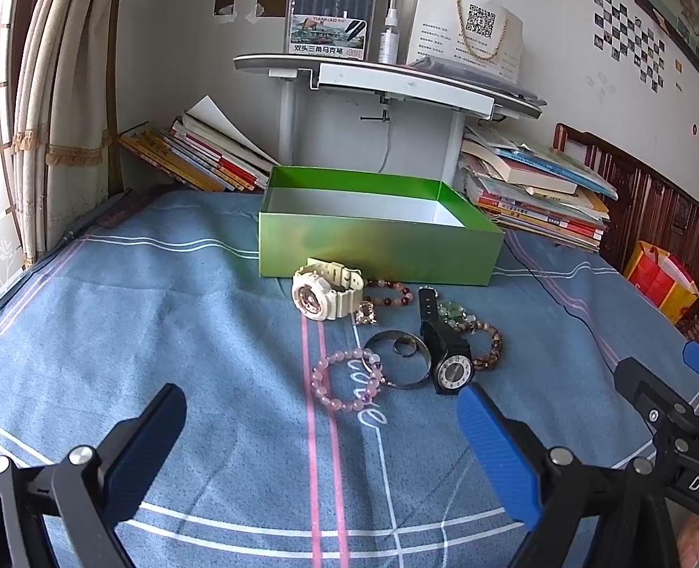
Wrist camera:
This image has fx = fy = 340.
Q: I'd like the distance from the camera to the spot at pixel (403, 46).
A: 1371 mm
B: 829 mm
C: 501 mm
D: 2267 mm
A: C
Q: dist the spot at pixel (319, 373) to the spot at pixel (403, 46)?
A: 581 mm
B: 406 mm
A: A
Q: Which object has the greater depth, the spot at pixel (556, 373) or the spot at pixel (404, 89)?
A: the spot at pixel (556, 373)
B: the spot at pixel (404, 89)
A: B
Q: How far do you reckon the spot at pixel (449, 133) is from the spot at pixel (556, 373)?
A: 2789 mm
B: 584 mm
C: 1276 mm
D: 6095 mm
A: B
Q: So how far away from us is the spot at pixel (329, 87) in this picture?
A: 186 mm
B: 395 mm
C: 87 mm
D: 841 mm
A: B
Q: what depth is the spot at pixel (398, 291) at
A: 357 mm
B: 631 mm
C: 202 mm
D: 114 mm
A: A
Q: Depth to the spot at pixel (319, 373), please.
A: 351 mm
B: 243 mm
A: B
